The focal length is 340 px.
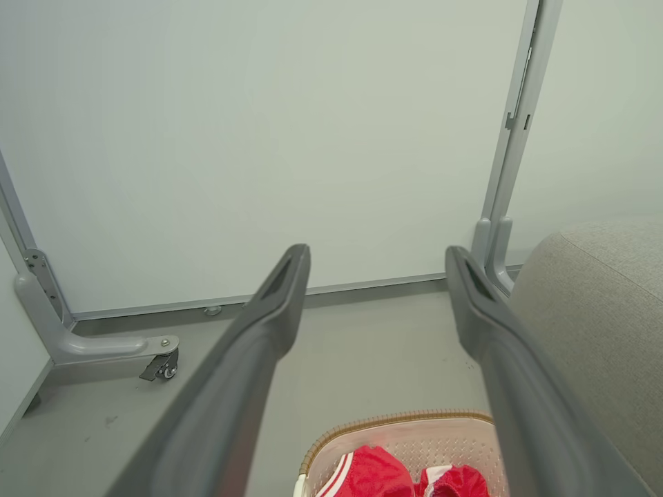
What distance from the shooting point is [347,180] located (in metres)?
0.718

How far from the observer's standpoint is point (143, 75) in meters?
0.570

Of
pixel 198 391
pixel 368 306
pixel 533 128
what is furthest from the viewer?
pixel 368 306

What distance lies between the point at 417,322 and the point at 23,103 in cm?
86.6

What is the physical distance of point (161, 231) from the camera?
2.305 ft

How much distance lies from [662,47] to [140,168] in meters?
1.180

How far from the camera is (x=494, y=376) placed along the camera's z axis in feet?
0.230

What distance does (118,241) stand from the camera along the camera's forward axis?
2.285ft

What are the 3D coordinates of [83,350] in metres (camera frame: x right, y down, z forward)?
(-0.443, 0.183, 0.646)

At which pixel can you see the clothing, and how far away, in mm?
(367,477), 425 mm

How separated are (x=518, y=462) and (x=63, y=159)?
762 mm

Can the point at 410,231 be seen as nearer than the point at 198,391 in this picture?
No

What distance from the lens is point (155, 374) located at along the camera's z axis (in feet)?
2.160

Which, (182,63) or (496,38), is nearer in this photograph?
(182,63)

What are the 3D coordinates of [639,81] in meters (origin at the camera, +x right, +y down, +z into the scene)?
(0.750, -0.408, 0.717)

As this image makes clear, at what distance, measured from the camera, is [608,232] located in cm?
52.7

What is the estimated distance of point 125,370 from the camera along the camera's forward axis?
710 millimetres

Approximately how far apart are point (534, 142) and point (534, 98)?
0.339 feet
